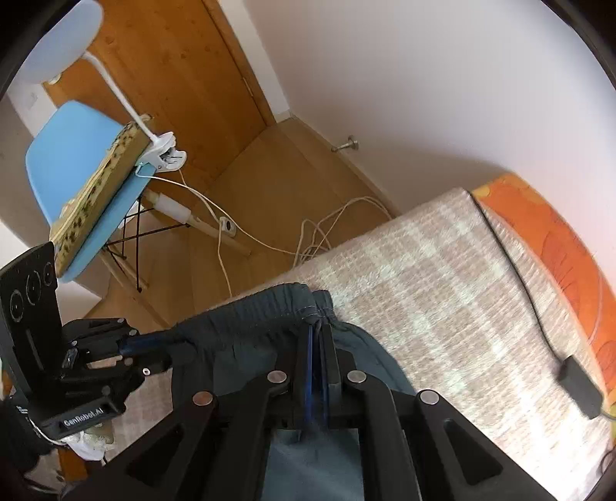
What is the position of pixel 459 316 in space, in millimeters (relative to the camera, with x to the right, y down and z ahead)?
(114, 42, 148)

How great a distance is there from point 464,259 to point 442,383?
0.339ft

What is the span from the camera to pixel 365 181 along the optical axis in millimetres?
602

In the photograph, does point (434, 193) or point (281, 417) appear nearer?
point (281, 417)

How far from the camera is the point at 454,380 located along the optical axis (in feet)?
0.408

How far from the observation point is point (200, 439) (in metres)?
0.045

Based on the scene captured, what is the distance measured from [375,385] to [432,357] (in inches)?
3.82

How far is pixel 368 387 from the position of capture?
70mm

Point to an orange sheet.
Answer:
(547,227)

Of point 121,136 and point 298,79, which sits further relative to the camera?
point 298,79

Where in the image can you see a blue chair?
(77, 185)

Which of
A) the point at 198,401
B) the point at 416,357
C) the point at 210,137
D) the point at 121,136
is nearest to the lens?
the point at 198,401

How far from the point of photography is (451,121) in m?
0.233

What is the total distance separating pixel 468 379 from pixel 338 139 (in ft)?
2.136

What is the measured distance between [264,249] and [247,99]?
2.530ft

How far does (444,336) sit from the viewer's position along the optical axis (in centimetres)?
14.4

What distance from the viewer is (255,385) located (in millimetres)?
71

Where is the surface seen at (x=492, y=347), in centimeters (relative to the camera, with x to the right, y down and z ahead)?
(13.7, 6.4, 12.6)

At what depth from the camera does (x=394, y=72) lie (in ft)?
0.850

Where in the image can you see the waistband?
(270,305)
